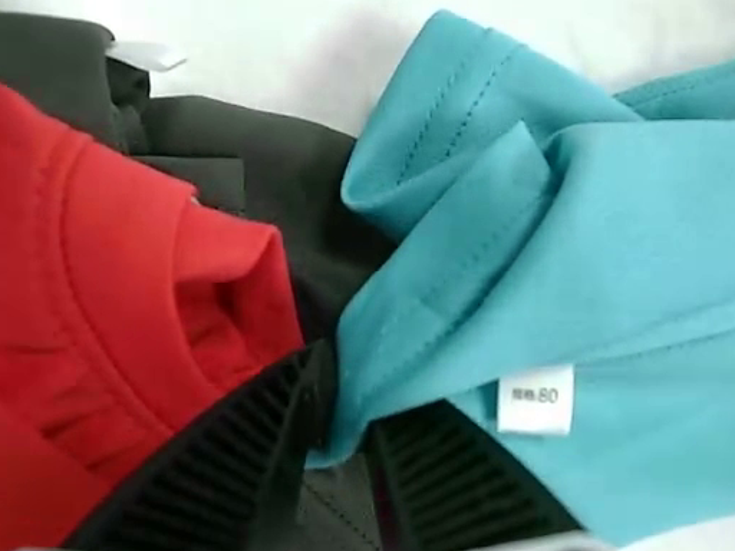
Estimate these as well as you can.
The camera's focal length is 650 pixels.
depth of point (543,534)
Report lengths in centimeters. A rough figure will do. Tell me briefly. Point (543,534) lies at roughly 9 centimeters from the camera.
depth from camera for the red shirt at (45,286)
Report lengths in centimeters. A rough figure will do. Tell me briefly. The red shirt at (45,286) is at a depth of 10 centimeters.
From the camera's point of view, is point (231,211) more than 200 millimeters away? no
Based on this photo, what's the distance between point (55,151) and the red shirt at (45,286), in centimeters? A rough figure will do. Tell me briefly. Taking depth into account, point (55,151) and the red shirt at (45,286) are 2 centimeters apart.
